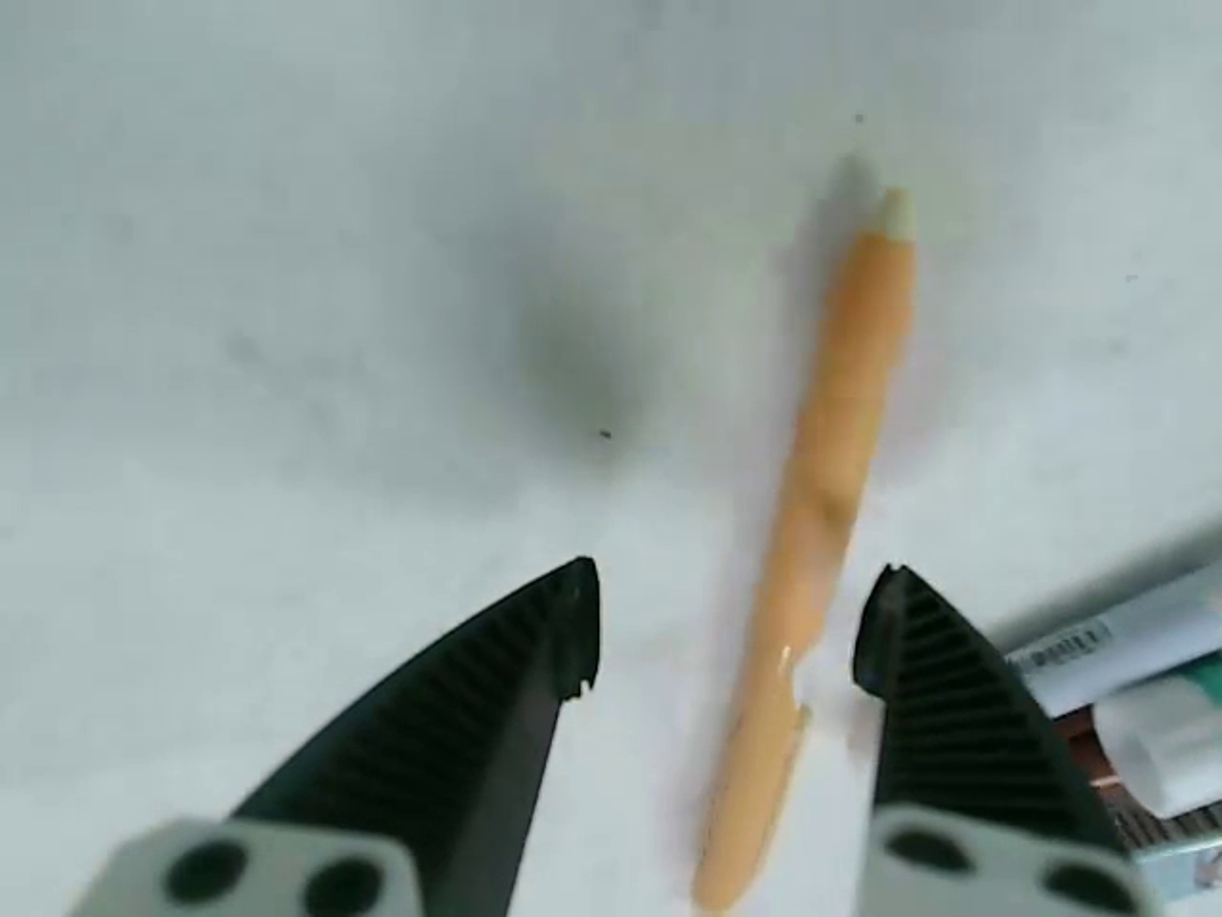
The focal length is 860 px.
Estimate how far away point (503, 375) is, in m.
0.15
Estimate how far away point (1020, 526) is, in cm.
18.3
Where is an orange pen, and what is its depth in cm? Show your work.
Position in the image: (820, 518)
Edge pixels: (770, 546), (842, 564)
Size in the image = sqrt((842 - 770)^2 + (564 - 546)^2) = 74 px
Real size: about 1.4 cm
Depth = focal length * real size / size in the image = 860 * 1.4 / 74 = 16.3 cm
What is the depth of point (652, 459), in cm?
16.4
